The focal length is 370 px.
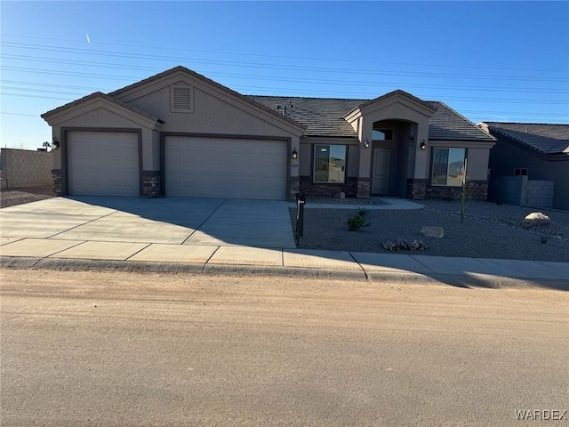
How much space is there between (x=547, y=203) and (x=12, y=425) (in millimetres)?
22891

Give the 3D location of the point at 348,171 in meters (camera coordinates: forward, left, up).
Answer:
(19.16, -3.33, 2.18)

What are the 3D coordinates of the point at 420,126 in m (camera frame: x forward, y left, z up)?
(18.77, -6.87, 4.39)

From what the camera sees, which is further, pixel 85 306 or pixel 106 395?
pixel 85 306

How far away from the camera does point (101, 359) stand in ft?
11.6

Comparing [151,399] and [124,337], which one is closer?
[151,399]

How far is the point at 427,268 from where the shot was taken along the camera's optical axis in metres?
7.28

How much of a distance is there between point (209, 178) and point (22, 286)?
11.3 m

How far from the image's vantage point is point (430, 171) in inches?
775

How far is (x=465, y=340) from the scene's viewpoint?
426 cm

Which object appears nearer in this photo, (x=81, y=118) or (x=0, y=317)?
(x=0, y=317)

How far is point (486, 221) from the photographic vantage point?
13562mm

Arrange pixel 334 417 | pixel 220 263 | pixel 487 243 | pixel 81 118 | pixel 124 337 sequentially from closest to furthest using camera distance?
pixel 334 417, pixel 124 337, pixel 220 263, pixel 487 243, pixel 81 118

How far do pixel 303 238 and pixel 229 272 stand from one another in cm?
312

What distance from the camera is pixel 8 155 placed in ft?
61.8

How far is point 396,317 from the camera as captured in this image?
4.89m

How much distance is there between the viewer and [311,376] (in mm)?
3379

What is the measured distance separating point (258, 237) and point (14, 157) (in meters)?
17.0

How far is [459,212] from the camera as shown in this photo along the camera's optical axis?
15.7 metres

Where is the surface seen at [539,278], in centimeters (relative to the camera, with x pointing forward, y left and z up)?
(690, -474, -122)

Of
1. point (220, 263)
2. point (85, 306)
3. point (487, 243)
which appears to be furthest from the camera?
point (487, 243)

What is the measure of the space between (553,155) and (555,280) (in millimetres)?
16092

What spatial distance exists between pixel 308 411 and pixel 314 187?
1663 cm
